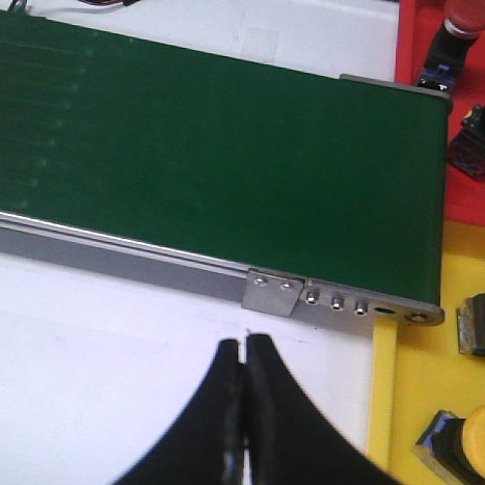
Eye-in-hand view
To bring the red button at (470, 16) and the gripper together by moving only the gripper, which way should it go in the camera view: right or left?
Right
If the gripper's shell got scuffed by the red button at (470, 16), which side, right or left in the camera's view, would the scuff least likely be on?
Left
